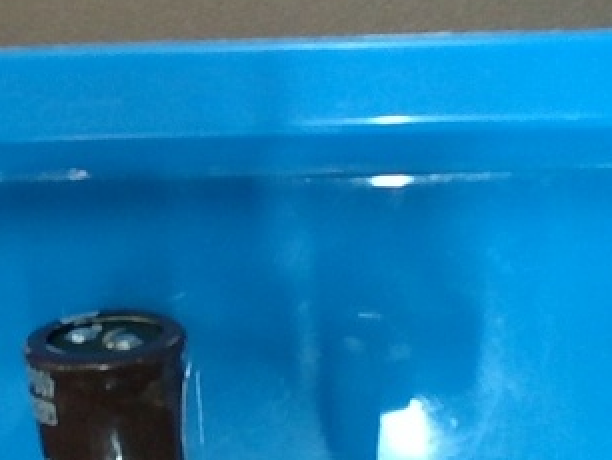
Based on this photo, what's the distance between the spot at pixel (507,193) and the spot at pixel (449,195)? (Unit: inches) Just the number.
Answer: 0.4
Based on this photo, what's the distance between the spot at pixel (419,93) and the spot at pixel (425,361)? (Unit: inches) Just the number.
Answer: 2.4
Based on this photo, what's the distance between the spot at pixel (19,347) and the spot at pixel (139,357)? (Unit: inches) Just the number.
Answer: 1.4
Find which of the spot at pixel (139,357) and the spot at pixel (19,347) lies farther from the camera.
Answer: spot at pixel (19,347)
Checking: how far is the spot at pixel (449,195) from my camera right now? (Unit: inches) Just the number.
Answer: 6.0
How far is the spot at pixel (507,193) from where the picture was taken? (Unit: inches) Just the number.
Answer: 6.1
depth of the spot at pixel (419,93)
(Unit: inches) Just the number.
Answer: 4.7
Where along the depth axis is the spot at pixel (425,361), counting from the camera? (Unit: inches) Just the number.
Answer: 6.3
